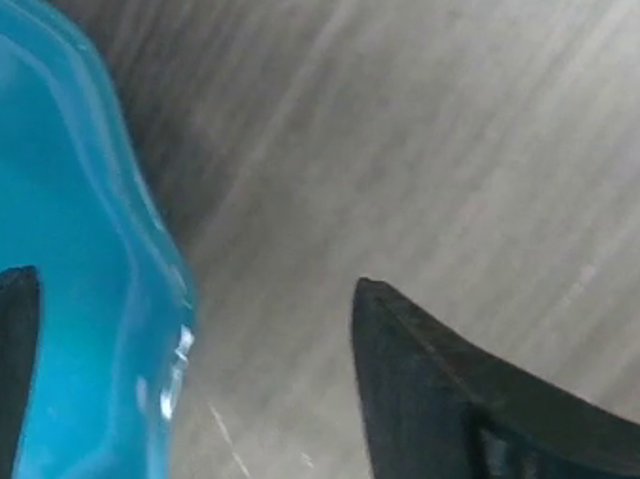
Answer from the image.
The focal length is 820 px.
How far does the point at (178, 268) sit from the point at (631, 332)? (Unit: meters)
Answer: 0.097 m
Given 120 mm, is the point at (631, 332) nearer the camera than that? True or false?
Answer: false
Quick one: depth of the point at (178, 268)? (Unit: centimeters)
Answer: 16.1 cm
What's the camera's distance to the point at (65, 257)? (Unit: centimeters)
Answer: 16.7 cm
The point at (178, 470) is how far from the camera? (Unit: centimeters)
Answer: 20.2 cm
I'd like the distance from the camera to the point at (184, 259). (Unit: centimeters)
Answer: 17.9 cm
